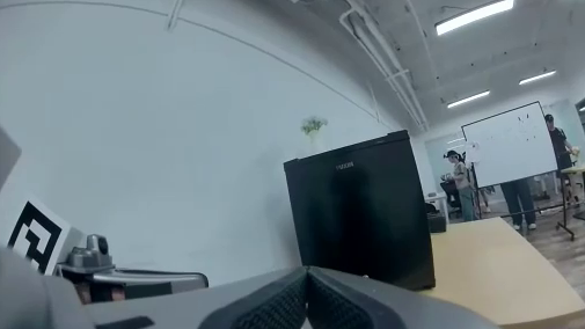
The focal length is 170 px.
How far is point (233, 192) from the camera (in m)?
0.723
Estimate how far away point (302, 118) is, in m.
1.189
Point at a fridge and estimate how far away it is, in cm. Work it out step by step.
Location: (360, 209)
Endpoints: (296, 231), (424, 208)
Size in pixels = √((424 − 296)² + (231 − 208)²) = 130 px
Actual size ≈ 39.9 cm
Distance from the camera = focal length × actual size / size in pixels = 170 × 39.9 / 130 = 52.2 cm
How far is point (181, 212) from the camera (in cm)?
55.6
